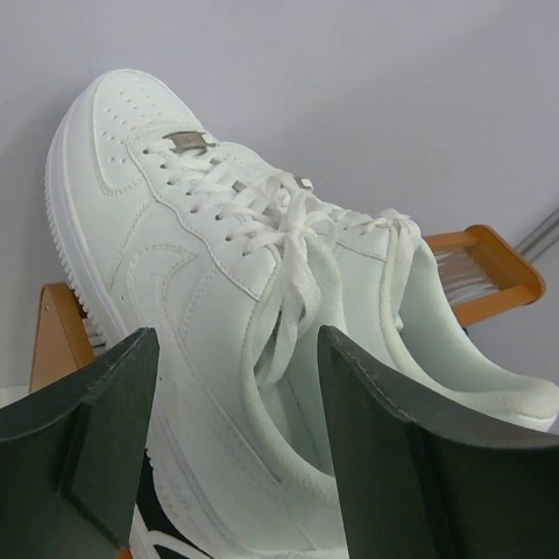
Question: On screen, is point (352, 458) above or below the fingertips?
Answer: Below

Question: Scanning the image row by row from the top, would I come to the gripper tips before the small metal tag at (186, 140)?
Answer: No

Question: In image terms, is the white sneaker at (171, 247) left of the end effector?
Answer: Yes

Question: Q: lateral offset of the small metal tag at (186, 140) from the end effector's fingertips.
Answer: 27 mm to the left

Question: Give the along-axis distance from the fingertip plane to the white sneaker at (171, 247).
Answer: ~61 mm

